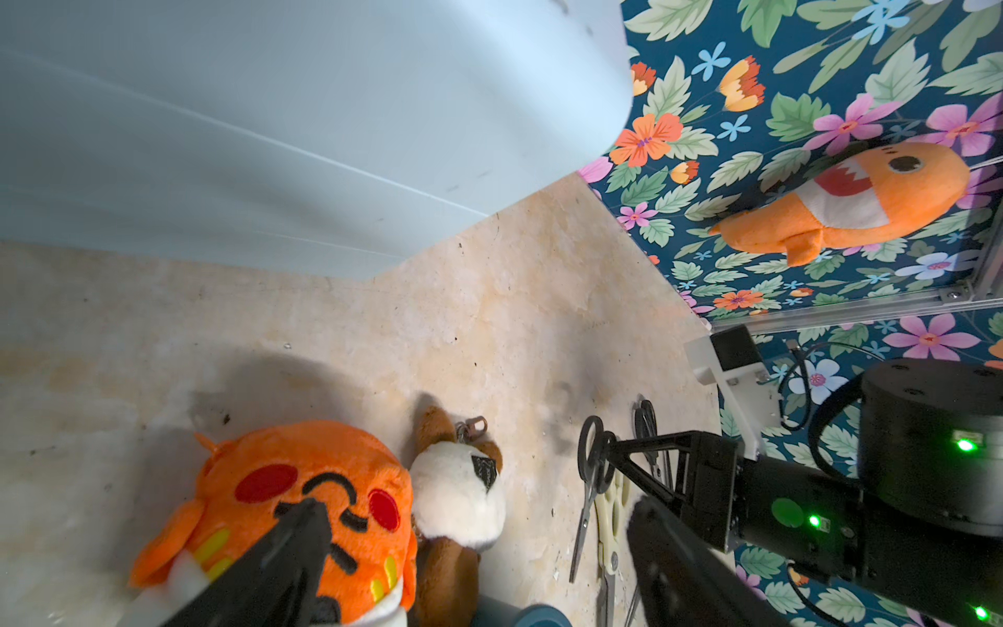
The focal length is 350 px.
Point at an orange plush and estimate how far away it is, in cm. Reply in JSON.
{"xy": [893, 188], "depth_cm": 35.9}
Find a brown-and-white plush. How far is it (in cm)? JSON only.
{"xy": [457, 510], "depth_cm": 18.9}
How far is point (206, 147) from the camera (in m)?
0.081
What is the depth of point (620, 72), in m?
0.090
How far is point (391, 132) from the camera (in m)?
0.083
